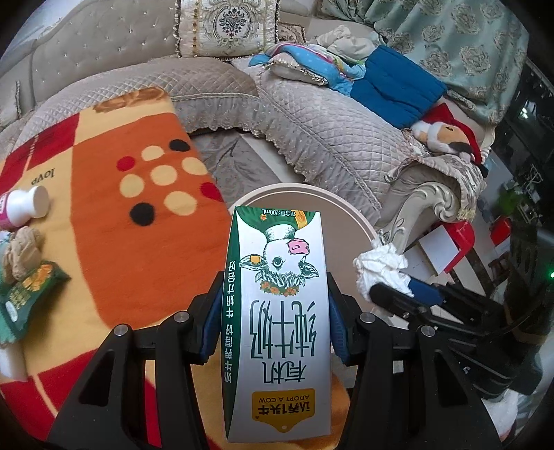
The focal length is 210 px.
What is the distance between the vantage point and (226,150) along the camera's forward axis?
104.0cm

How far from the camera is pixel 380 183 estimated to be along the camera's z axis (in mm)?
592

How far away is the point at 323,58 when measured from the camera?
2.428 feet

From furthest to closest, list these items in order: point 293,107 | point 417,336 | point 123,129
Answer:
point 293,107 → point 123,129 → point 417,336

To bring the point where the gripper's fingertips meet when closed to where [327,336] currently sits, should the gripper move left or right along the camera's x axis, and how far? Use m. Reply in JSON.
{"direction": "right", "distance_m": 0.024}

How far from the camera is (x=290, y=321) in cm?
8.5

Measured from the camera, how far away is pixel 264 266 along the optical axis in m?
0.096

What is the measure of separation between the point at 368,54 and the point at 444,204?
96.7 cm

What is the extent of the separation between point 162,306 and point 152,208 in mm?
101

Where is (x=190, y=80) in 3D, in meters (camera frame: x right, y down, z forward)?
(-0.384, -0.670, 0.761)

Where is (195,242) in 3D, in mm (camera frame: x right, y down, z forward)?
(-71, 15, 183)

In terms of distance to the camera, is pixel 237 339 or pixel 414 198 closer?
pixel 237 339

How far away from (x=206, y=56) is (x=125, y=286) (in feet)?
4.661

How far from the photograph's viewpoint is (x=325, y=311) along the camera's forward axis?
8.9 cm

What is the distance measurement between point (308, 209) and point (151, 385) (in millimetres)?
348

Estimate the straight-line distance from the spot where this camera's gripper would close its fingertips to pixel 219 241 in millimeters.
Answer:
81

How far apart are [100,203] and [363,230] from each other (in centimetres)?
38.2

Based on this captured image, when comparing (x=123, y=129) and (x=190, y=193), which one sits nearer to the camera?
(x=190, y=193)

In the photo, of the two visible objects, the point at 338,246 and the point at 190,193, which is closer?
the point at 190,193

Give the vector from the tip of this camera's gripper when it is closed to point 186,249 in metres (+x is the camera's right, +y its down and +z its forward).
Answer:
(-0.077, -0.014, 0.047)

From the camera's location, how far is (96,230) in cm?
16.2

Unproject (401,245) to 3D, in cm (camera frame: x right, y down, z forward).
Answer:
(42.6, 6.6, 62.0)

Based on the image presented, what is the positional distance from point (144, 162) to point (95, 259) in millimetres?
138

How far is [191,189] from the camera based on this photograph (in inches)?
8.53

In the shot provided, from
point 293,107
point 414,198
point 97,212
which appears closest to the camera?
point 97,212

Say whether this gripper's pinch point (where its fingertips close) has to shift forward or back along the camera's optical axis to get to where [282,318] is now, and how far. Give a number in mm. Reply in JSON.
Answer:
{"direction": "back", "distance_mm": 45}

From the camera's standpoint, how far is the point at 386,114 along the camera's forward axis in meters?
0.767
